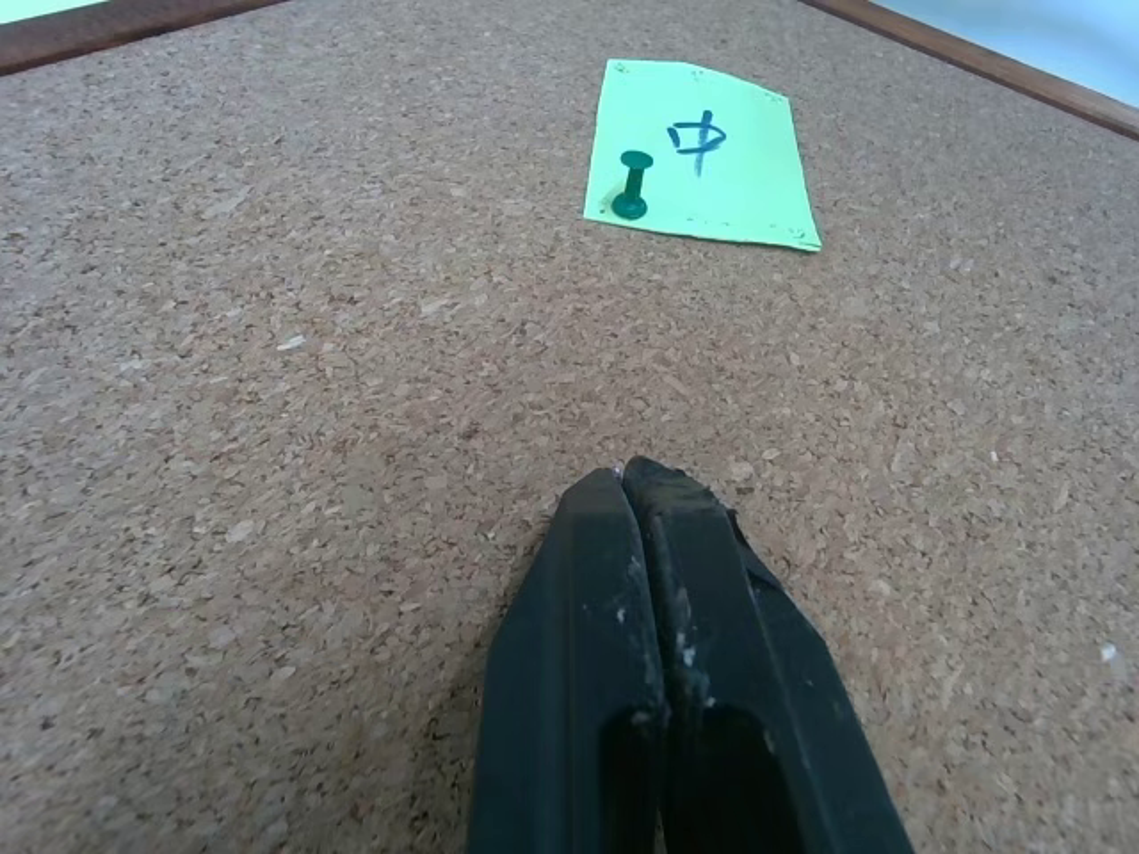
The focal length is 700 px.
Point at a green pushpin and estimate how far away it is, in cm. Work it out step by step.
Pixel: (629, 187)
Opposite edges: (627, 219), (635, 152)
Size in the image = sqrt((635 - 627)^2 + (219 - 152)^2) = 67 px
Actual size ≈ 1.4 cm
Distance from the camera = focal length * actual size / size in the image = 700 * 1.4 / 67 = 14.6 cm
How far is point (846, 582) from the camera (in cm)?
10.2
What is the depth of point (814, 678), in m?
0.064
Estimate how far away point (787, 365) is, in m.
0.129
